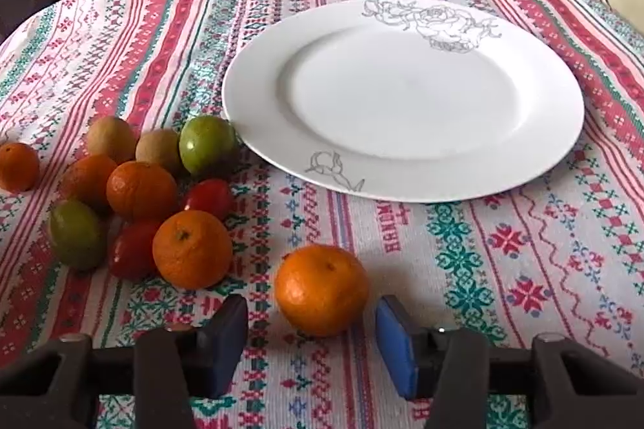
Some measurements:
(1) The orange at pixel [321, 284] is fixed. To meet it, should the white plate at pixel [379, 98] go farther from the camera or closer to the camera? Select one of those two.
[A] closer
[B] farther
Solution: A
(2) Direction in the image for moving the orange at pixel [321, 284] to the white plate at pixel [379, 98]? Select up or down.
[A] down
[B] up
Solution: B
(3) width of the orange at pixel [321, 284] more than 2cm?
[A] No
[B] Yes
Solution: B
